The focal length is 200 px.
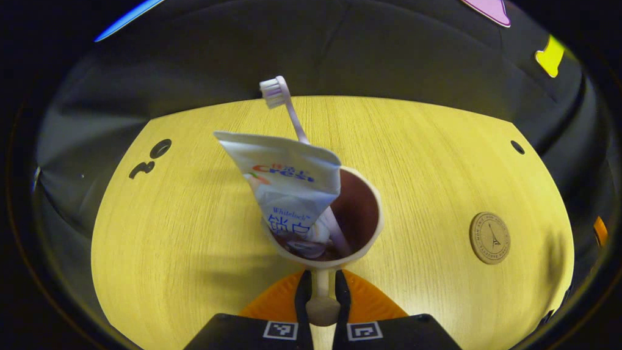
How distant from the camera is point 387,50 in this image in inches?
9.82

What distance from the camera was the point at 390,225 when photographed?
0.675 feet

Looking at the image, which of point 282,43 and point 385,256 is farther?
point 282,43

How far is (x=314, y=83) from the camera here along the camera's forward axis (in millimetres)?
344

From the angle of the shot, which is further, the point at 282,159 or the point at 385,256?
the point at 385,256

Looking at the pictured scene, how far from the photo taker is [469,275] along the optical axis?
0.491 feet

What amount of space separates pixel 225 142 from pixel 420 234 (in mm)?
225

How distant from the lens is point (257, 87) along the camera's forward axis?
34.0cm

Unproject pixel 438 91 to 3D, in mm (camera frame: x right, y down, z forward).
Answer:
(279, -219, 333)

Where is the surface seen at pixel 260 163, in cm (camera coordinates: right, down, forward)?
(-2.1, -0.6, 7.9)

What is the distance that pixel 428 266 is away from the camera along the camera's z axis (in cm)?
16.8

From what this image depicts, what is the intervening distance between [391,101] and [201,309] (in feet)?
1.706

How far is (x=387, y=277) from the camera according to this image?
0.167 metres

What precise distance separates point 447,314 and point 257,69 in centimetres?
49.5

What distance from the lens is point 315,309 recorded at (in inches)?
3.27

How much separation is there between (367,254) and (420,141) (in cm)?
23.7

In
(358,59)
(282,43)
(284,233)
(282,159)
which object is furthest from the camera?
(358,59)

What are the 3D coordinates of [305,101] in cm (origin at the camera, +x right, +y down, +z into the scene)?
(-1.3, -17.0, 37.3)

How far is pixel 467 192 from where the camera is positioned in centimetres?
22.7

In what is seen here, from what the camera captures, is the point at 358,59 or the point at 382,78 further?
the point at 382,78

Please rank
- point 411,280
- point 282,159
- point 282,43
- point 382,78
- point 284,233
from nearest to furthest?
1. point 282,159
2. point 284,233
3. point 411,280
4. point 282,43
5. point 382,78

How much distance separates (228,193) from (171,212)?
9.7 centimetres

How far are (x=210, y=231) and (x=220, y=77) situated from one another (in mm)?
300
